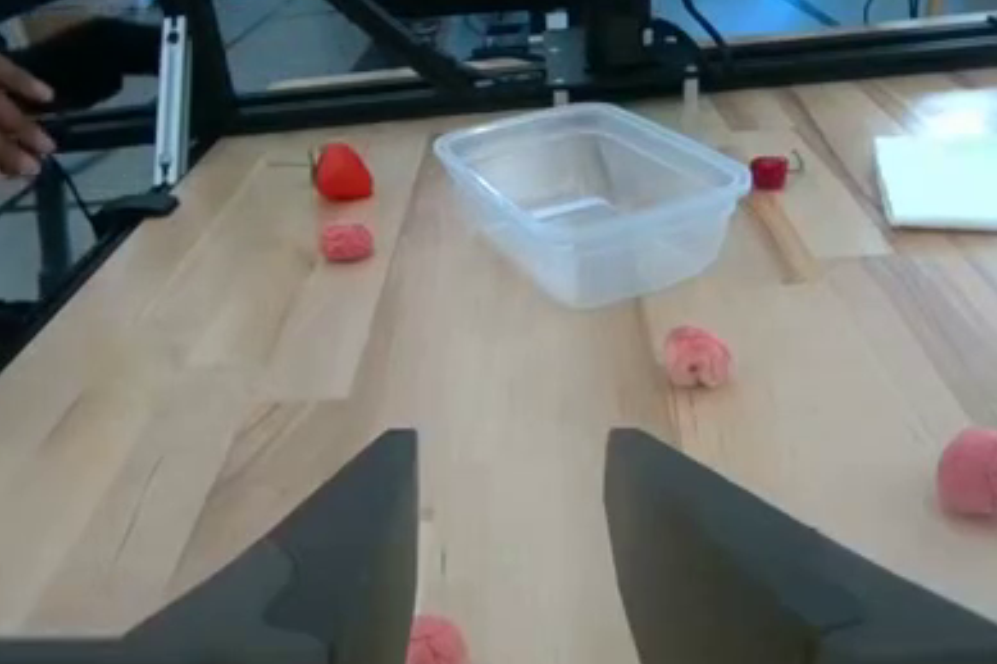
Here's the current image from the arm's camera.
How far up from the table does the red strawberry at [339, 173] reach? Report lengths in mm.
I'd say 32 mm.

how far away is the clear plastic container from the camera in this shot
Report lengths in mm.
About 522 mm.

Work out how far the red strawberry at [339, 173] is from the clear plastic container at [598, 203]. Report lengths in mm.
About 178 mm.

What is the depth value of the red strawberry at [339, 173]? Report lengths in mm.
I'd say 572 mm.

